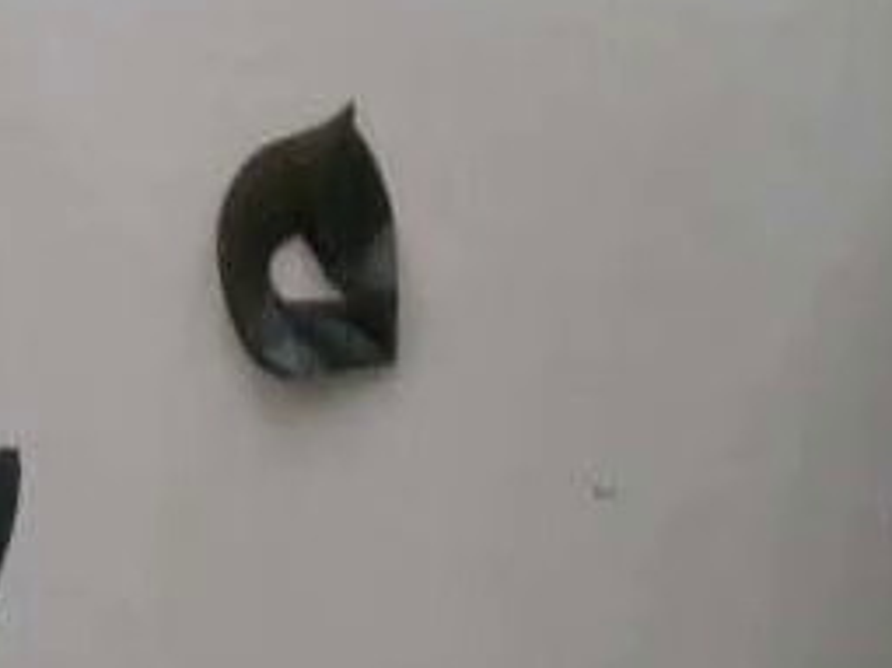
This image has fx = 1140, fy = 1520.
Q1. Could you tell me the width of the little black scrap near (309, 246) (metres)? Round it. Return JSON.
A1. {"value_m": 0.06}

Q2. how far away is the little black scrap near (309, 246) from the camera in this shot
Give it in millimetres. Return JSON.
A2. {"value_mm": 389}

